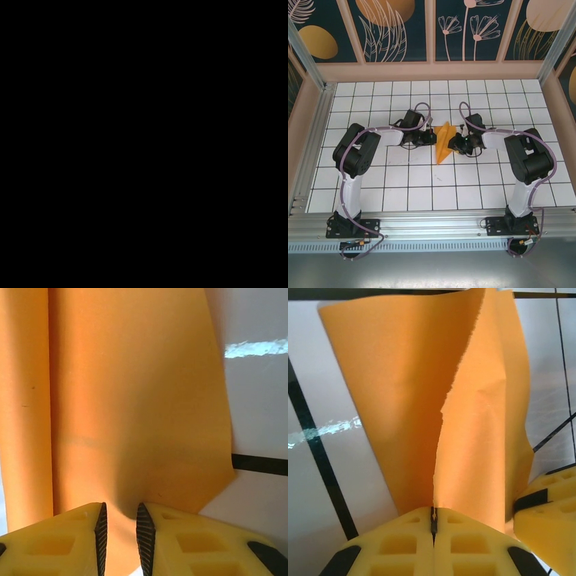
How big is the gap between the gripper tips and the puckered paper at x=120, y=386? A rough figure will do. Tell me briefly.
That's about 2 inches.
